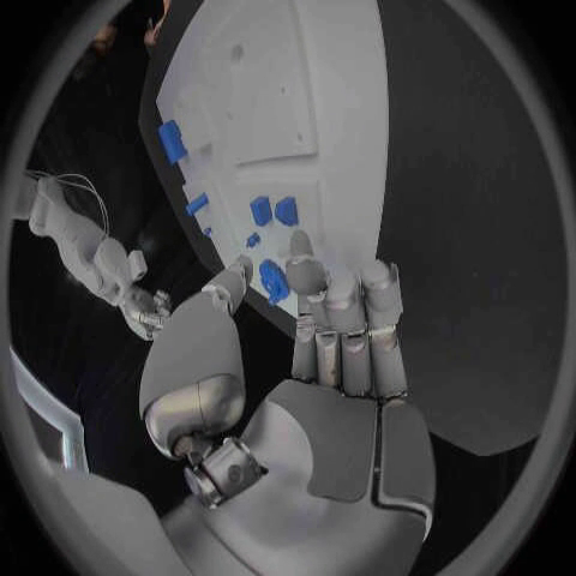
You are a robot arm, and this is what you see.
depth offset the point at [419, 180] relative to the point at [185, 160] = -6.3 in
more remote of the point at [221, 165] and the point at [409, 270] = the point at [221, 165]
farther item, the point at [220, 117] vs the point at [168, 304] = the point at [168, 304]
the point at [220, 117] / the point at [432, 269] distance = 9.5 in
